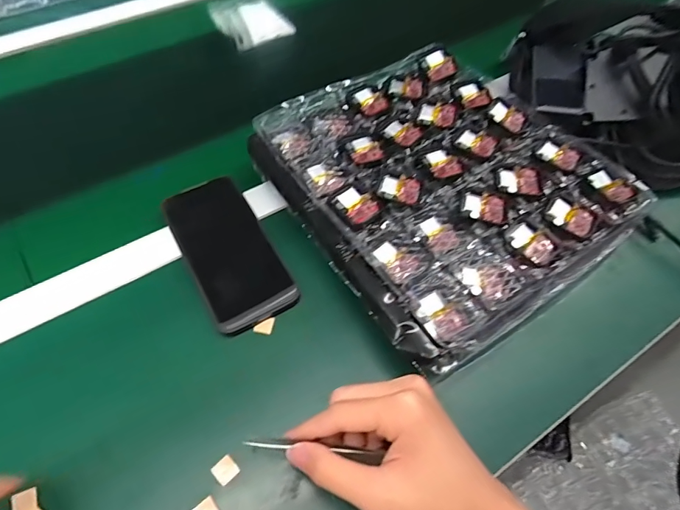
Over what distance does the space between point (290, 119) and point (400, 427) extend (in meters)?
0.32

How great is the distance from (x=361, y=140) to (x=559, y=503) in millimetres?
920

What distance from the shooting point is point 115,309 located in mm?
392

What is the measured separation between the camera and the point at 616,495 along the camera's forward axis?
92.8 cm

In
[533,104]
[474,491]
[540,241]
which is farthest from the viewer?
[533,104]

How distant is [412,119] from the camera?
467mm

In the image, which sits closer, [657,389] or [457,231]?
[457,231]

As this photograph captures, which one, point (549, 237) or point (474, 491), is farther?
point (549, 237)

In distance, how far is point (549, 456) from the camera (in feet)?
3.22

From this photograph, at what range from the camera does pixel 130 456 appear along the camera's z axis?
0.38 meters

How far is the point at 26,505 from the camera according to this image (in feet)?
0.98

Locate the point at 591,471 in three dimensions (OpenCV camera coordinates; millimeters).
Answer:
(533, 458, 955)

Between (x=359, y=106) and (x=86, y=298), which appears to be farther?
(x=359, y=106)

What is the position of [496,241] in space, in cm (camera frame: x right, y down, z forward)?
(13.3, -1.2, 37.6)

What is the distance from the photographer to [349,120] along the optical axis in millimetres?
462

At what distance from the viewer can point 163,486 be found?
376 mm

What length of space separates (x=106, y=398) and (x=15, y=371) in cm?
7.6

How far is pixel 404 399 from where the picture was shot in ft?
0.90

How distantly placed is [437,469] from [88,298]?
325mm

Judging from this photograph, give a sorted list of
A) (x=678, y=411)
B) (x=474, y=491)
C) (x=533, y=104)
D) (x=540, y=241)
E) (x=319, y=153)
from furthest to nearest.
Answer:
(x=678, y=411) > (x=533, y=104) > (x=319, y=153) > (x=540, y=241) > (x=474, y=491)

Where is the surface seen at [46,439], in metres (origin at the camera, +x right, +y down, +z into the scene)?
(-0.251, 0.157, 0.365)

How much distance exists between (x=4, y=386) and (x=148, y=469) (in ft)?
0.46

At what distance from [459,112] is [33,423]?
49.9cm
